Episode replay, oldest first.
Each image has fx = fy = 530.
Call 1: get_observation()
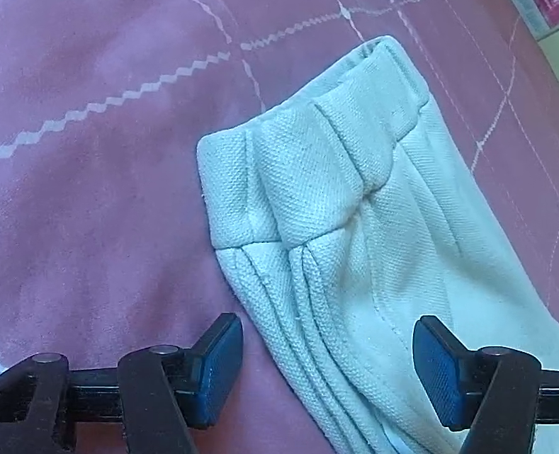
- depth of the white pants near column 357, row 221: 18.8 cm.
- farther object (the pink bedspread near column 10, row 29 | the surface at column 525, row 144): The surface at column 525, row 144.
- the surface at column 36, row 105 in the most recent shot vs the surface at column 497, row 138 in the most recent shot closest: The surface at column 36, row 105 in the most recent shot.
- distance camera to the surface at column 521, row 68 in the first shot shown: 78.0 cm.
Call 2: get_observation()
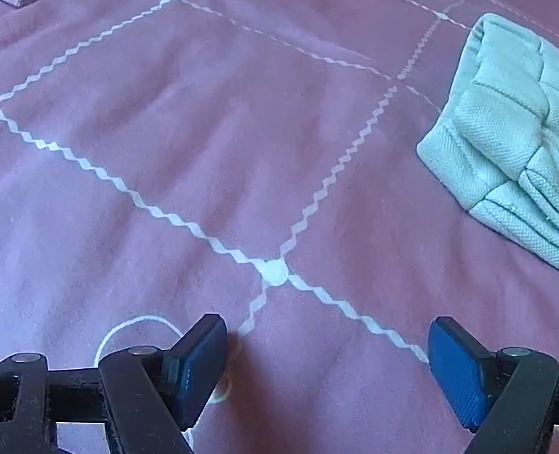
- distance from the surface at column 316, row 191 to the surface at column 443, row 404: 9.6 cm.
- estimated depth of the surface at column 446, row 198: 23.0 cm.
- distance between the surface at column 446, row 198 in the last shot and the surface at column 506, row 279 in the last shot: 4.8 cm.
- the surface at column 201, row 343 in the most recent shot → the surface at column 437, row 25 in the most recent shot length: 33.4 cm.
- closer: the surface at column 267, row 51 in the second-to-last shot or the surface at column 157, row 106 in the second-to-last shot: The surface at column 157, row 106 in the second-to-last shot.
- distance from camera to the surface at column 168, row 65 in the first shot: 18.9 cm.
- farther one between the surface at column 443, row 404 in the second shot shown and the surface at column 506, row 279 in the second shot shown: The surface at column 506, row 279 in the second shot shown.
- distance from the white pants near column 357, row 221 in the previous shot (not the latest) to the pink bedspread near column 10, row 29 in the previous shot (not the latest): 13.4 cm.
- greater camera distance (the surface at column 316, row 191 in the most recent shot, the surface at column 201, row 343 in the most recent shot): The surface at column 316, row 191 in the most recent shot.
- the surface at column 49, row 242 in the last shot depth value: 18.0 cm.
